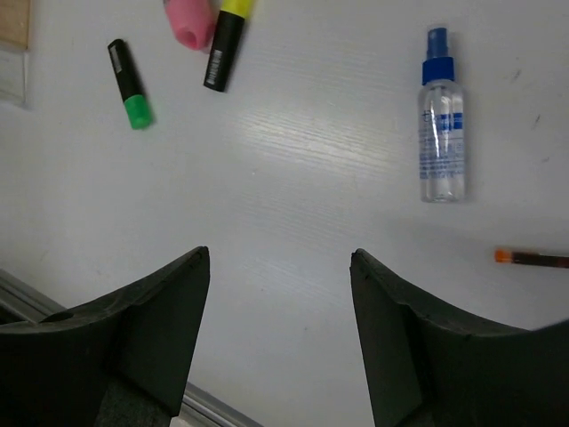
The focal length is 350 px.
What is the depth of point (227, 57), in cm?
33.9
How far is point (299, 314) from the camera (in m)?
0.35
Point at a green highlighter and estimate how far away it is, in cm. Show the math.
Position in the image: (130, 84)
Edges: (115, 40), (144, 128)
Span in pixels = √((144 - 115)² + (128 - 40)²) = 93 px
Physical span ≈ 10.7 cm
Distance = focal length · physical span / span in pixels = 350 · 10.7 / 93 = 40.3 cm
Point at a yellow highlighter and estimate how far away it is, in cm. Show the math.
Position in the image: (225, 49)
Edges: (212, 39), (238, 46)
Span in pixels = √((238 - 212)² + (46 - 39)²) = 27 px
Physical span ≈ 2.6 cm
Distance = focal length · physical span / span in pixels = 350 · 2.6 / 27 = 33.7 cm
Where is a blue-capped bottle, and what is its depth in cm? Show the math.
Position in the image: (442, 134)
Edges: (439, 27), (443, 202)
Span in pixels = √((443 - 439)² + (202 - 27)²) = 175 px
Physical span ≈ 12.8 cm
Distance = focal length · physical span / span in pixels = 350 · 12.8 / 175 = 25.6 cm
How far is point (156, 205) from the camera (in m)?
0.42
